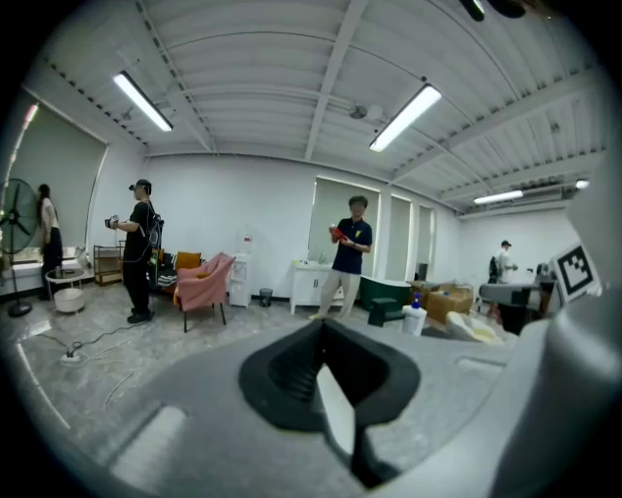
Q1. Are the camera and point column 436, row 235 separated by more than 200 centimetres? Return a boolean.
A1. true

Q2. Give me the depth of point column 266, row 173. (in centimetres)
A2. 256.7 centimetres

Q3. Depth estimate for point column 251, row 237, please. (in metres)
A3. 2.299 metres

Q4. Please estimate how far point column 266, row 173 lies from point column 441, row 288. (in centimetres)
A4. 412.4 centimetres

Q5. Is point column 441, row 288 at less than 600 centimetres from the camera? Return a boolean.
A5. true

